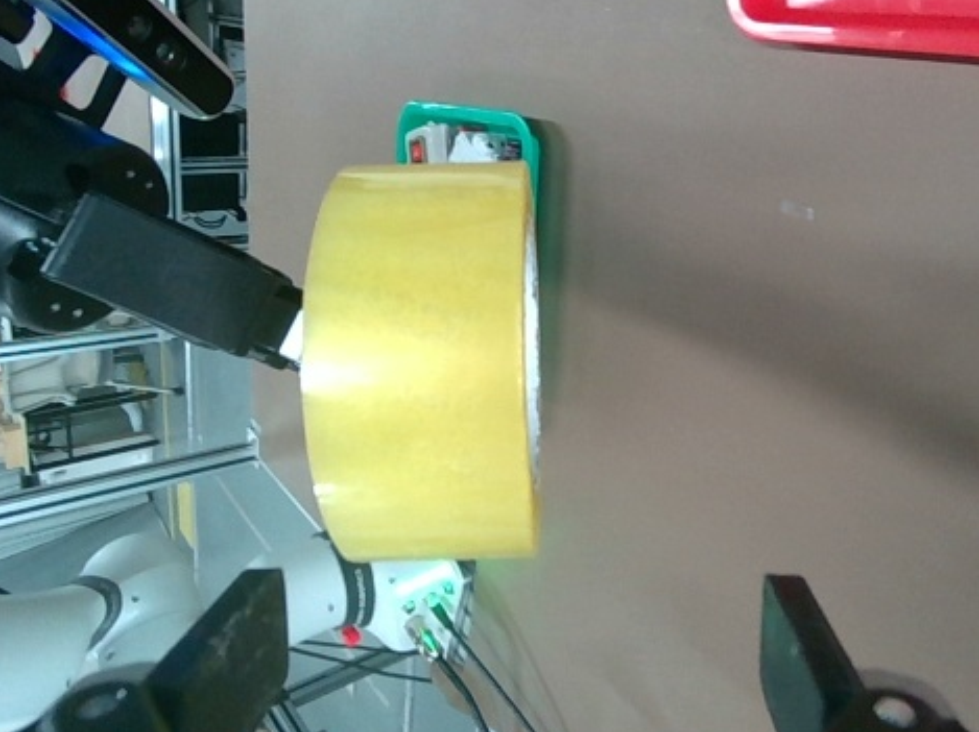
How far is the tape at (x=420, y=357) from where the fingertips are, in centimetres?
Estimated at 13.0 centimetres.

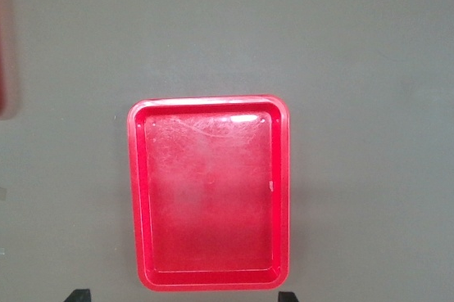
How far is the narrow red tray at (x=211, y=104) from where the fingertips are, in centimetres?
Estimated at 40.5 centimetres.

